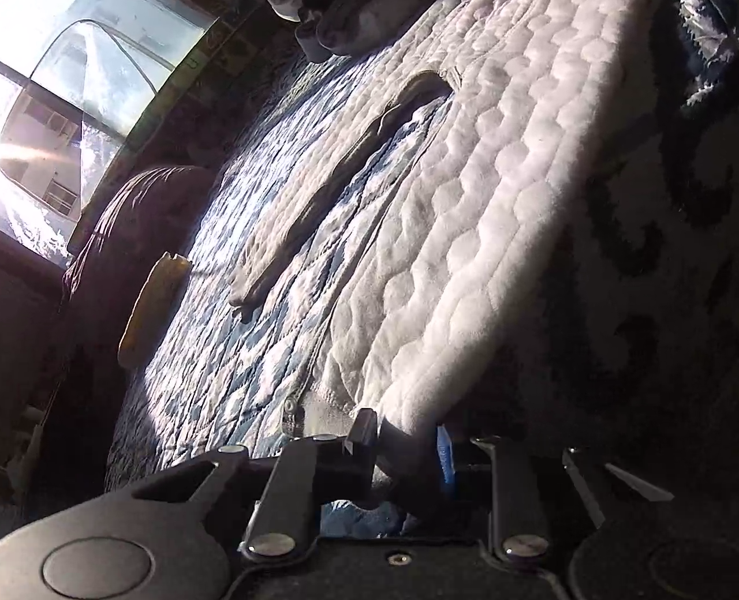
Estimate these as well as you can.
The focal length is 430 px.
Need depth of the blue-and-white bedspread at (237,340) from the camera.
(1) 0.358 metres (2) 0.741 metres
(1)
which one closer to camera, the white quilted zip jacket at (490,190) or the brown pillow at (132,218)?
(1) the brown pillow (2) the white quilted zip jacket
(2)
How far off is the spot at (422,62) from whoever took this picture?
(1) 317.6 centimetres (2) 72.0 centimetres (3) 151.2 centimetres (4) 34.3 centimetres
(4)
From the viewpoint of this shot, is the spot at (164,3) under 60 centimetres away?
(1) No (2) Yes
(1)
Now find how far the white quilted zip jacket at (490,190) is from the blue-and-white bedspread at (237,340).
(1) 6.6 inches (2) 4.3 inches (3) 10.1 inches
(3)
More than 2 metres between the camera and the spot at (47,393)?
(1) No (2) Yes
(1)
